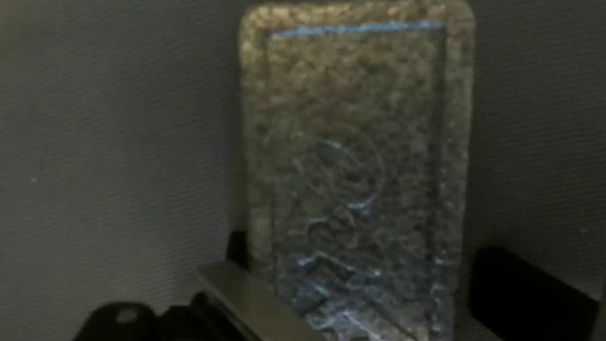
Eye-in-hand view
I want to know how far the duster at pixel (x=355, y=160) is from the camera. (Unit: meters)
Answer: Approximately 0.142 meters.
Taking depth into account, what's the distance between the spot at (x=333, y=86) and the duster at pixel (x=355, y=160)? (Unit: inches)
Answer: ~0.8 inches
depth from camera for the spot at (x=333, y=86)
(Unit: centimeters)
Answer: I'd say 13.8 centimeters.
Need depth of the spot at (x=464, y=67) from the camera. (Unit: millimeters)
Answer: 140 millimeters from the camera.
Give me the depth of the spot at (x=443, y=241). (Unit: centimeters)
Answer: 14.2 centimeters from the camera.
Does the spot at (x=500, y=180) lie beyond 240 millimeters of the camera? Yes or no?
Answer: no
